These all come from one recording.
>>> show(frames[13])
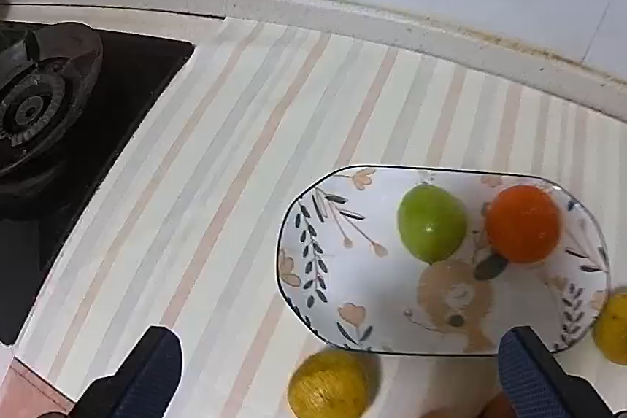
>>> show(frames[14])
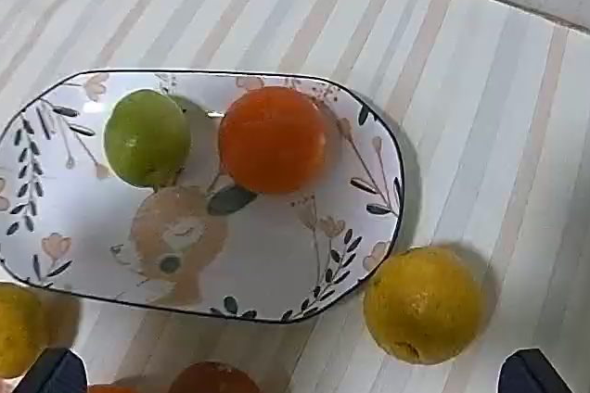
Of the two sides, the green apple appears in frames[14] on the left.
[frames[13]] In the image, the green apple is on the right.
